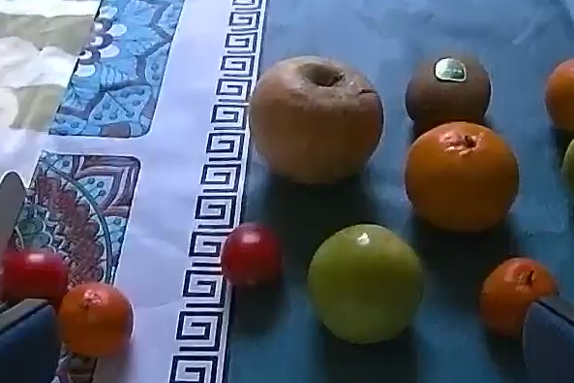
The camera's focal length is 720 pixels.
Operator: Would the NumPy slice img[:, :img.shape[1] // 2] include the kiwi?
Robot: no
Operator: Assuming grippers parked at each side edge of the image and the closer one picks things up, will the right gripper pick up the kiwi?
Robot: yes
